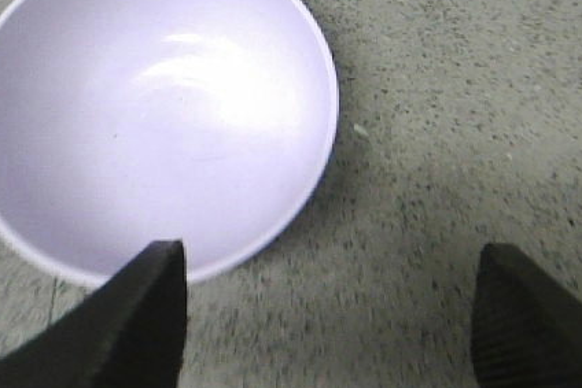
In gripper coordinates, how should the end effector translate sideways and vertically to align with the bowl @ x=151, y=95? 3.0 inches to the left / 1.0 inches down
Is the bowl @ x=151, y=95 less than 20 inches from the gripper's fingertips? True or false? True
